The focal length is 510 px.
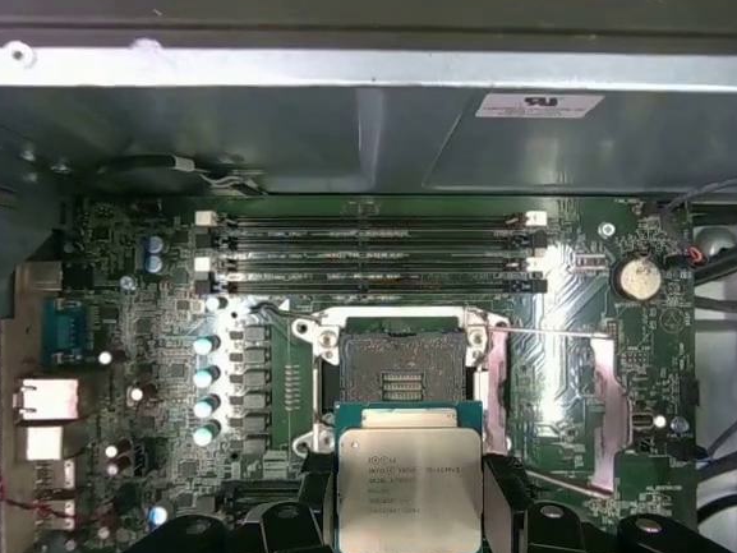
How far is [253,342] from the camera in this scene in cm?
24.0

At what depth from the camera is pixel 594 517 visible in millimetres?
240

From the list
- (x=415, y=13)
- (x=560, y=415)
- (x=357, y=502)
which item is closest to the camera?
(x=415, y=13)

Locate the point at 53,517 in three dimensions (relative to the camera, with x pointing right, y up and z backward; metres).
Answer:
(-0.139, -0.106, -0.222)

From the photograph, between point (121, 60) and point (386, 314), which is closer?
point (121, 60)

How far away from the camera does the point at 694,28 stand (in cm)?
9.4

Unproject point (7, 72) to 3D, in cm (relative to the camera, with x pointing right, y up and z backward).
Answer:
(-6.6, 3.7, -9.3)

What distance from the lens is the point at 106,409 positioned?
23.9 centimetres

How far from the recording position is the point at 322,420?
235mm

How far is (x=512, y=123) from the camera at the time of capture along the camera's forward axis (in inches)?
5.79

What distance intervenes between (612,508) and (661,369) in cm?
7.2

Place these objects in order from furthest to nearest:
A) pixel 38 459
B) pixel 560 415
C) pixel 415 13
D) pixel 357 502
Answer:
pixel 560 415 > pixel 38 459 > pixel 357 502 > pixel 415 13

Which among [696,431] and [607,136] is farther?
[696,431]

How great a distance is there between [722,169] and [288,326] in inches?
7.61

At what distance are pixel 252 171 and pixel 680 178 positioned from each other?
18.0 centimetres

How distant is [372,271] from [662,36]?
0.162 meters

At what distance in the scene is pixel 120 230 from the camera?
0.797 ft

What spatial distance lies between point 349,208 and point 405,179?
0.125 feet

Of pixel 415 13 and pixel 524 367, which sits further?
pixel 524 367

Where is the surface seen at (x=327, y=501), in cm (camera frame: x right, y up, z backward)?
(-1.1, -6.0, -13.5)

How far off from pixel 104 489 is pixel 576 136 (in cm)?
25.0

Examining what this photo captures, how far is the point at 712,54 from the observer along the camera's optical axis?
0.094 m

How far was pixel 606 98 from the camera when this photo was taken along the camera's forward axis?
127mm
